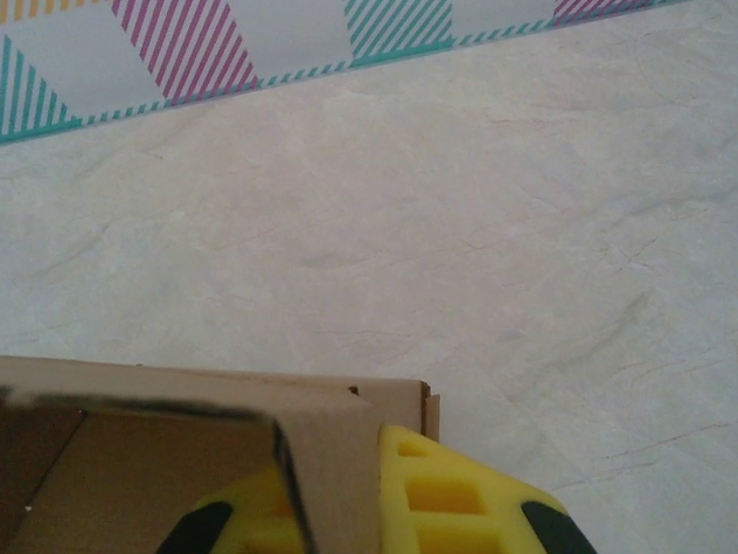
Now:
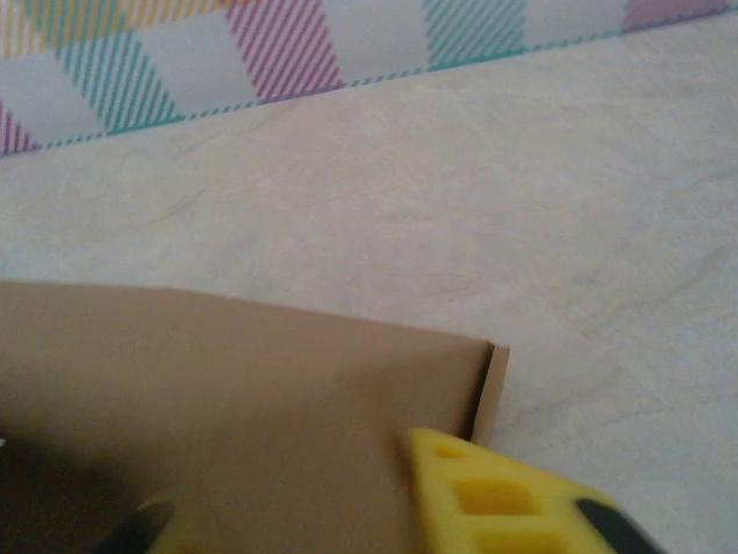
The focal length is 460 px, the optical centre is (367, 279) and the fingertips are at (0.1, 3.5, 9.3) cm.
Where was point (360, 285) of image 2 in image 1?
[285, 346]
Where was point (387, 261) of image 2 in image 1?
[312, 315]
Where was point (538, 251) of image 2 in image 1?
[467, 302]
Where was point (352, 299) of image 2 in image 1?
[277, 363]
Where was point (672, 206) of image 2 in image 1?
[596, 246]
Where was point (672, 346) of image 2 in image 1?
[592, 410]
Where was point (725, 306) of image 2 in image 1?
[642, 363]
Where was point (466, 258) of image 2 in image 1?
[394, 311]
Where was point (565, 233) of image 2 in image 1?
[493, 279]
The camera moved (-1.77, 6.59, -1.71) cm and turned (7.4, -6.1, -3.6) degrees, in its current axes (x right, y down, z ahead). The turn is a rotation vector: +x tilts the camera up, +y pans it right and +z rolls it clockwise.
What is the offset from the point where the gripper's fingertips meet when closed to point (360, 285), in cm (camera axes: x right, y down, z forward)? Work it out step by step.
In image 1: (285, 346)
Lens distortion: small
Corrected for the turn = (285, 346) rotated by (-7.4, 6.1, 3.6) degrees = (327, 403)
Disparity in y = 403 − 285 = 118 px
Pixels from centre = 403 − 279 = 124 px
Depth = (focal length × move down − pixels from centre × move ahead) ÷ disparity = (460 × 6.59 − 124 × (-1.71)) ÷ 118 = (3031.4 − (-212.04)) ÷ 118 = 3243.44 ÷ 118 = 27.5 cm
Right of the camera = (x − centre x) × depth ÷ focal length = (360 − 367) × 27.5 ÷ 460 = -0.4 cm
Down from the camera = (y − centre y) × depth ÷ focal length = (285 − 279) × 27.5 ÷ 460 = 0.4 cm
Offset = (right, down, depth) − fingertips = (-0.4, 0.4, 27.5) − (0.1, 3.5, 9.3) = (-0.5, -3.1, 18.2) cm
Would closing now pinch that exact spot? no
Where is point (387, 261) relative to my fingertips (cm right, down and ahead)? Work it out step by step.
In image 1: (312, 315)
Lens distortion: small
Corrected for the turn = (312, 315) rotated by (-7.4, 6.1, 3.6) degrees = (357, 373)
Disparity in y = 373 − 261 = 112 px
Pixels from centre = 373 − 279 = 94 px
Depth = (focal length × move down − pixels from centre × move ahead) ÷ disparity = (460 × 6.59 − 94 × (-1.71)) ÷ 112 = (3031.4 − (-160.74)) ÷ 112 = 3192.14 ÷ 112 = 28.5 cm
Right of the camera = (x − centre x) × depth ÷ focal length = (387 − 367) × 28.5 ÷ 460 = 1.2 cm
Down from the camera = (y − centre y) × depth ÷ focal length = (261 − 279) × 28.5 ÷ 460 = -1.1 cm
Offset = (right, down, depth) − fingertips = (1.2, -1.1, 28.5) − (0.1, 3.5, 9.3) = (1.1, -4.6, 19.2) cm
Would closing now pinch that exact spot? no
